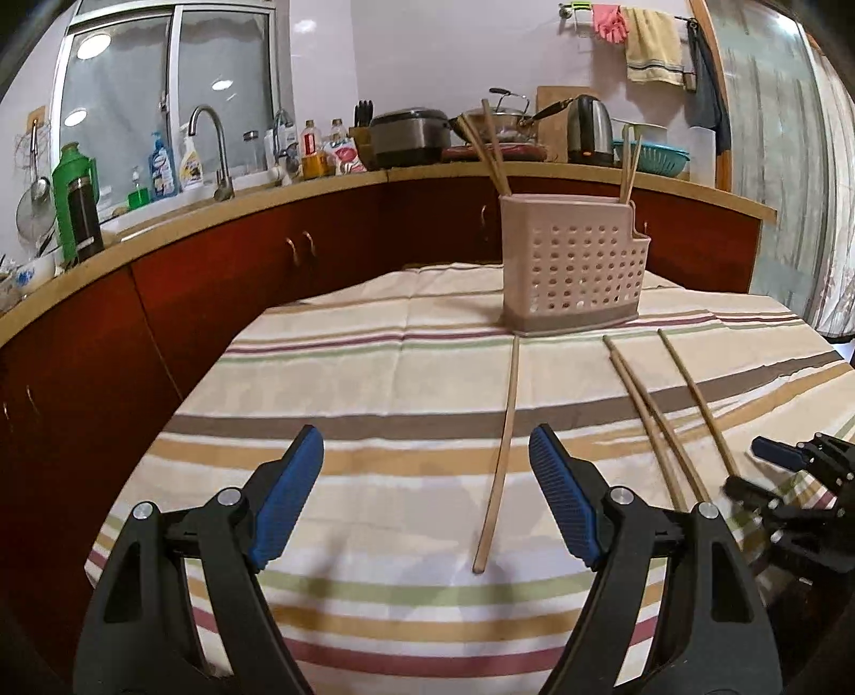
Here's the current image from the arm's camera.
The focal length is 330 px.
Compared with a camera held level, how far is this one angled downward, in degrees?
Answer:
31 degrees
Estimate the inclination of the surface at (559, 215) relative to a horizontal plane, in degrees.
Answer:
84 degrees
